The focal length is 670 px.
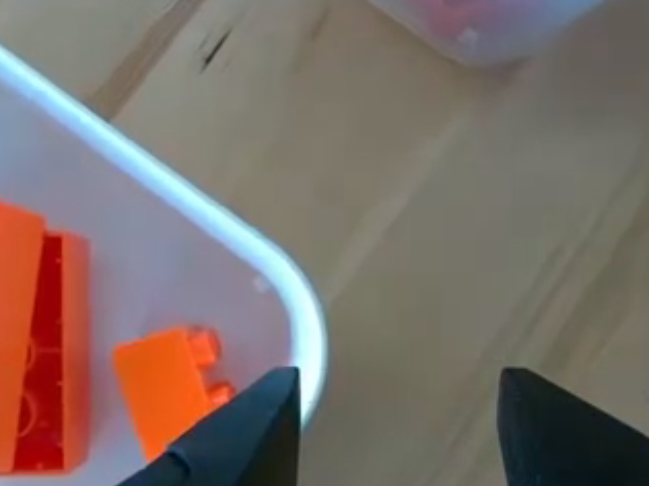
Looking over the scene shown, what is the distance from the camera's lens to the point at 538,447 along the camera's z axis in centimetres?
8.7

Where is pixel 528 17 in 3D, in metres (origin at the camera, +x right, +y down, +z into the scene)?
(0.050, -0.055, 0.165)

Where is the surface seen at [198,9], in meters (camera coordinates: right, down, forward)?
(-0.038, -0.071, 0.210)

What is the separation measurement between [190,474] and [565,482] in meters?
0.045

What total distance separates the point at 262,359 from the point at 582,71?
0.134 meters

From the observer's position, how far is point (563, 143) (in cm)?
20.9

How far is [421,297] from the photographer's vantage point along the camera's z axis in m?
0.203

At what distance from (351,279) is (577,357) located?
75 millimetres

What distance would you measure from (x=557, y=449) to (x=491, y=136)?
0.142m

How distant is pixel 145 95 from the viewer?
207mm

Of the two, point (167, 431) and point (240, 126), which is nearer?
point (167, 431)

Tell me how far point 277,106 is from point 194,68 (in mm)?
27

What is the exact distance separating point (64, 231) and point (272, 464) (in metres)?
0.125

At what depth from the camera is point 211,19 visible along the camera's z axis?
0.687 feet

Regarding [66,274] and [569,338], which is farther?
[569,338]

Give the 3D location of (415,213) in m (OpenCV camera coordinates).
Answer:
(0.028, -0.009, 0.206)

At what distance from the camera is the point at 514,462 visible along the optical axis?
9.5 cm

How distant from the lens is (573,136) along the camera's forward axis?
0.209 m

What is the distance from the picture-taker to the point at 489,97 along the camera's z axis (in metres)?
0.209

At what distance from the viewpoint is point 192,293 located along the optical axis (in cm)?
20.0

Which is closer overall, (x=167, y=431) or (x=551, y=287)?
(x=167, y=431)
